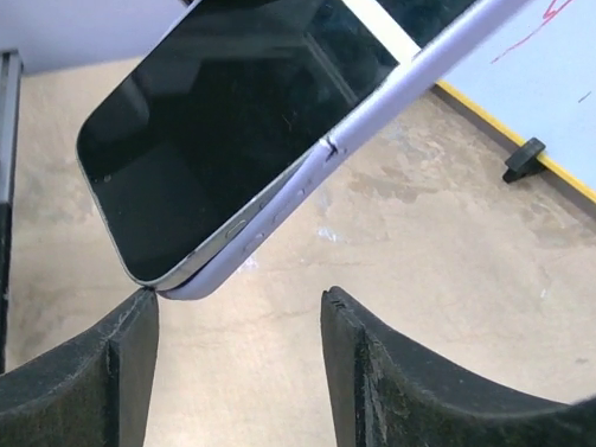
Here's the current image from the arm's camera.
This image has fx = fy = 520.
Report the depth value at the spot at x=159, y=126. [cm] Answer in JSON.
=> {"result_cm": 15.0}
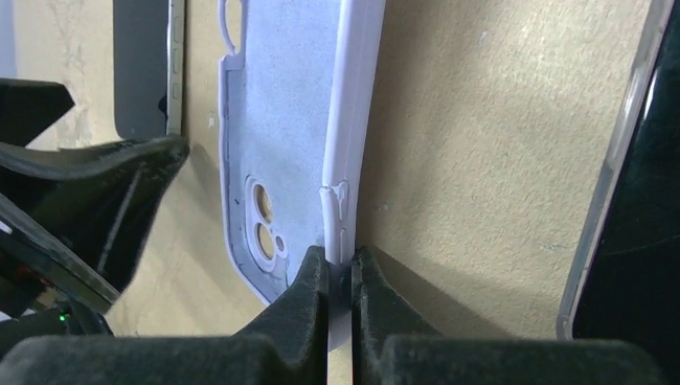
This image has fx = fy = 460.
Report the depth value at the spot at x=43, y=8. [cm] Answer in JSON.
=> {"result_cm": 39.4}
